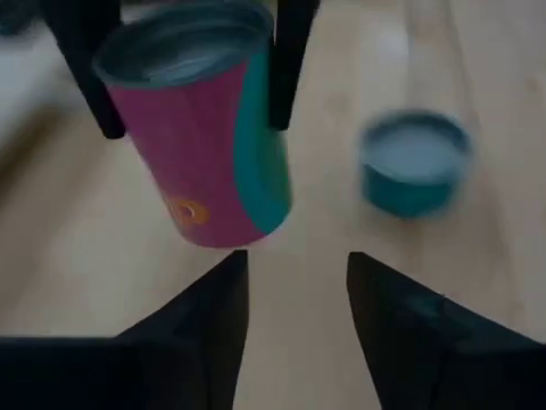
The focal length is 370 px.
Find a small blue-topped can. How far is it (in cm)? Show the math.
Location: (414, 146)
Edge pixels: (416, 111), (416, 216)
Size in the image = 216 - 111 = 105 px
Physical size ≈ 6.4 cm
Depth = focal length · physical size / size in the image = 370 · 6.4 / 105 = 22.6 cm
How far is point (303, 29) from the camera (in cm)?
12.0
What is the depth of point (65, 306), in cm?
22.1
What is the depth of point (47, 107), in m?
0.36
